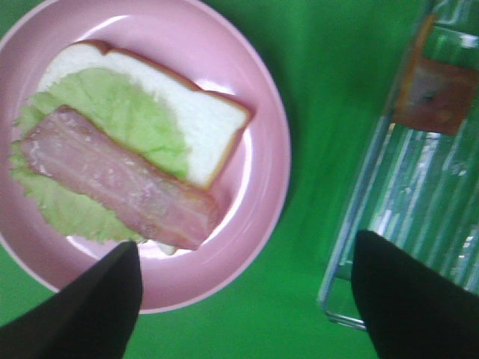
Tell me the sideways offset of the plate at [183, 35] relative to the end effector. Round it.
3 centimeters left
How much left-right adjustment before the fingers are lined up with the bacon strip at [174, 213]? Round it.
4 centimeters left
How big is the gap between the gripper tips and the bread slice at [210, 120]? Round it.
13 centimeters
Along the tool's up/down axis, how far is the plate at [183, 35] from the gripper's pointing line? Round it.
6 centimeters up
